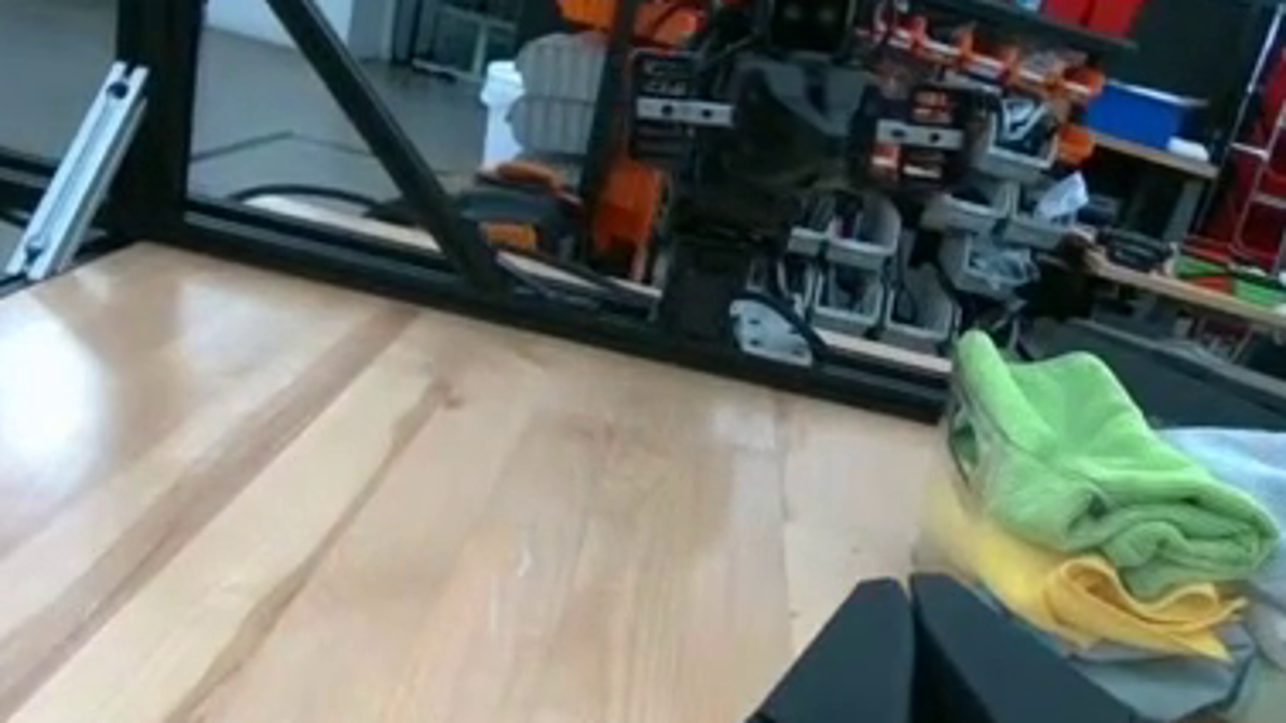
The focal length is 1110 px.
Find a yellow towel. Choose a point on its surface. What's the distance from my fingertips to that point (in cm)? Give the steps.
Where the fingertips would meet: at (901, 621), depth ≈ 10.9 cm
Yellow towel: at (1055, 591), depth ≈ 43.7 cm
Forward = object depth - fingertip depth = 43.7 - 10.9 = 32.8 cm
Right of the fingertips ≈ 9.3 cm
Down from the fingertips ≈ 4.4 cm
Total distance = √(forward² + right² + down²) = √(32.8² + 9.3² + 4.4²) = 34.4 cm
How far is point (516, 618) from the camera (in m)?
0.42
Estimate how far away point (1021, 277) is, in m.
2.43
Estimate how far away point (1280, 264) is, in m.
2.89
